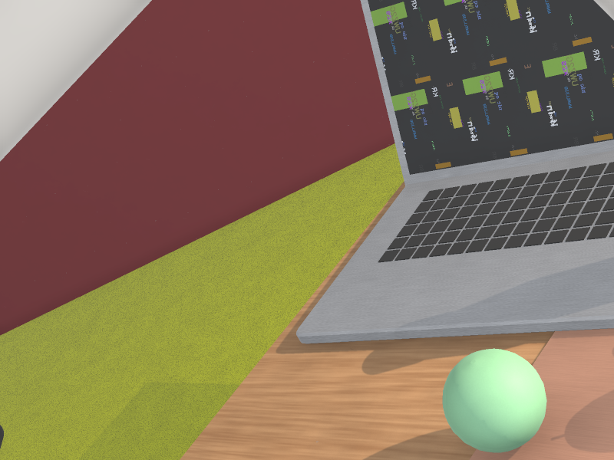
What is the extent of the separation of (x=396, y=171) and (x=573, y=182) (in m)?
2.393

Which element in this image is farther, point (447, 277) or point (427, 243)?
point (427, 243)

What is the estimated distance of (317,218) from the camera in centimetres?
335.0

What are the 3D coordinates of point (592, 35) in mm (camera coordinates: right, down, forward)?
(244, -166, 963)

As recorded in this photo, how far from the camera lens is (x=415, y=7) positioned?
1069 mm

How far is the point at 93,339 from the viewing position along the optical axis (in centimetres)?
341.6

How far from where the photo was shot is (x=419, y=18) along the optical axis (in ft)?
3.507

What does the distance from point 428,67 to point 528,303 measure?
12.46 inches

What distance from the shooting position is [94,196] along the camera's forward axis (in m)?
3.608

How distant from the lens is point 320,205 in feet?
11.221

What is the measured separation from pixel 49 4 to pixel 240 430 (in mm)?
524

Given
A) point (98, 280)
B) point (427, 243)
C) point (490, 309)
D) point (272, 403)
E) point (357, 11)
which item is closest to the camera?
point (490, 309)

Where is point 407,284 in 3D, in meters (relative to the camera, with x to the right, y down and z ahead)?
(0.086, 0.047, 0.958)

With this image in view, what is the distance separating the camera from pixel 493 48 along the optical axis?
1.027 metres

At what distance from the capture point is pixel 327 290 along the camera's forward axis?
1.022 metres

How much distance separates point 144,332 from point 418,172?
226.4 cm

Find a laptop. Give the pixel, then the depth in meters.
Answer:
[486,175], 1.058 meters

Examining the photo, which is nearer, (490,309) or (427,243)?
(490,309)
